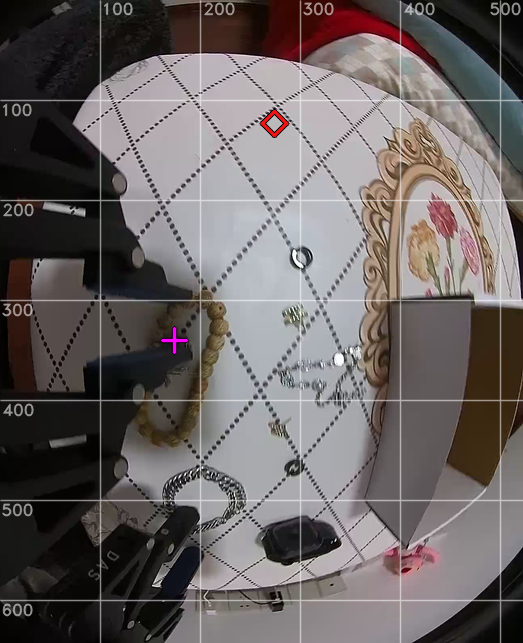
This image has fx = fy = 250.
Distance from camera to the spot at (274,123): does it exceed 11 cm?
Yes.

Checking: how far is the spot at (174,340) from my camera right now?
13.8 cm.

